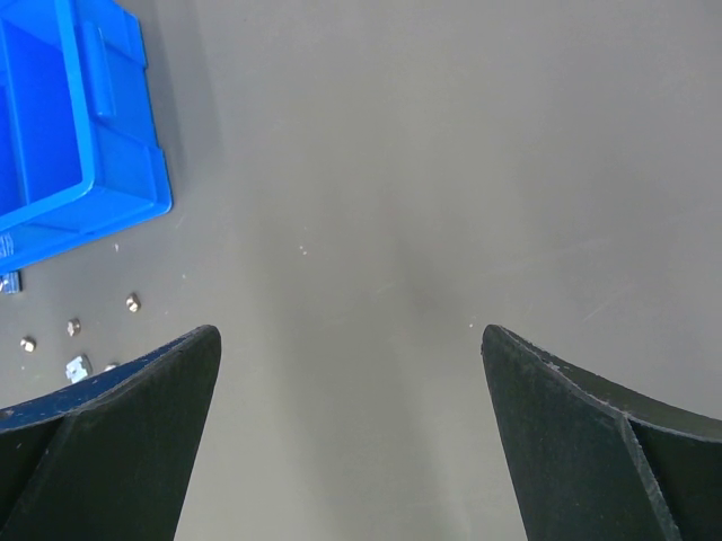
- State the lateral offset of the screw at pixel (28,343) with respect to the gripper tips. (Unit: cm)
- left 30.9 cm
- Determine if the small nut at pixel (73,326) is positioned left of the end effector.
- yes
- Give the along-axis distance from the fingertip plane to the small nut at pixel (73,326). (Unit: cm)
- roughly 13.9 cm
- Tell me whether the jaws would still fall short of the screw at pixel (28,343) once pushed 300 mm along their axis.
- no
